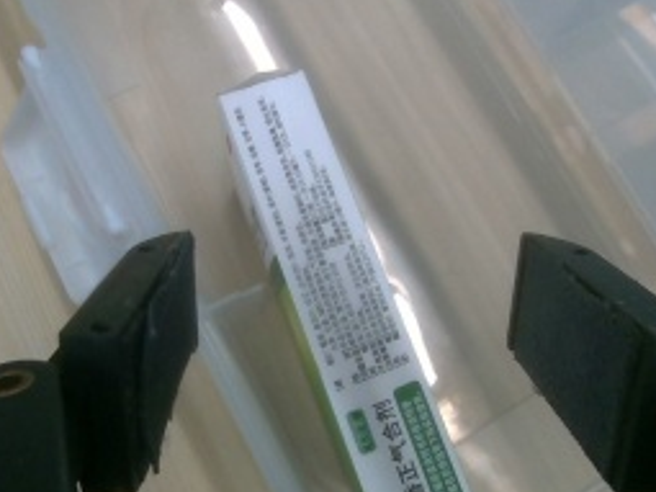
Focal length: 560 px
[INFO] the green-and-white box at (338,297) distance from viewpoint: 15.4 cm
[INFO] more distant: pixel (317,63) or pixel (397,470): pixel (317,63)
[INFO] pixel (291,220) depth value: 15.7 cm
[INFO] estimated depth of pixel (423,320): 25.9 cm
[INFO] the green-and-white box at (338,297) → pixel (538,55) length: 20.3 cm
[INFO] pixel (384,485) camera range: 14.3 cm
